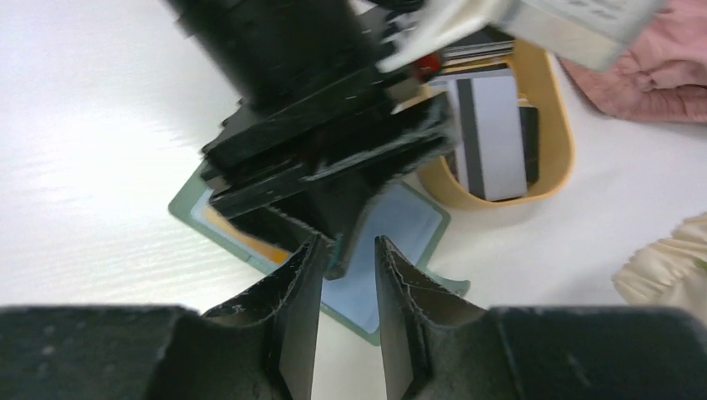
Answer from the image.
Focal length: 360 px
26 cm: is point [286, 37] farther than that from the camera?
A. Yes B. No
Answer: B
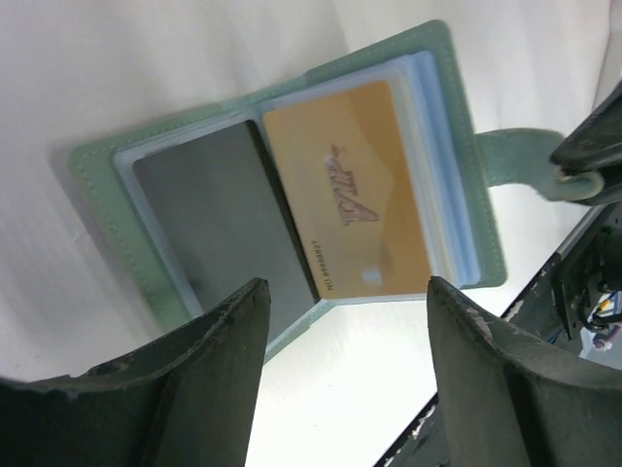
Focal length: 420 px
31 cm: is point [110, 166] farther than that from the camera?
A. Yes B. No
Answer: B
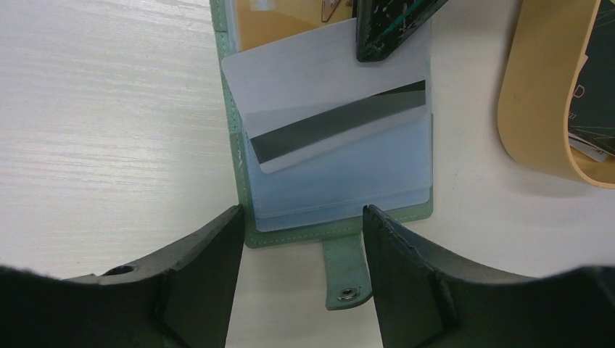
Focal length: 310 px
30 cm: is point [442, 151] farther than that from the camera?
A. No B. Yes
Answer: A
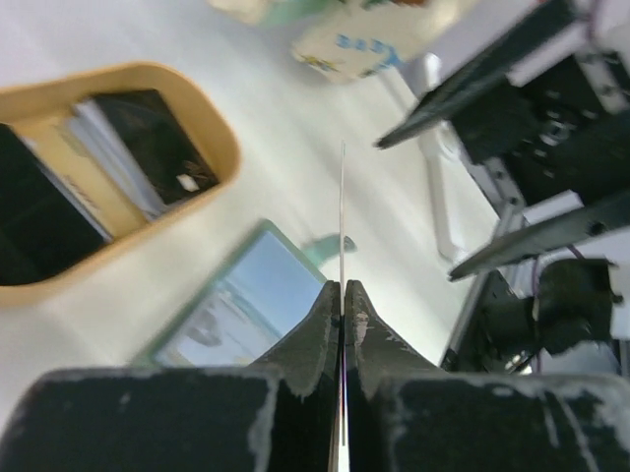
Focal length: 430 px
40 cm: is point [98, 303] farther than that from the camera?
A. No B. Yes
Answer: A
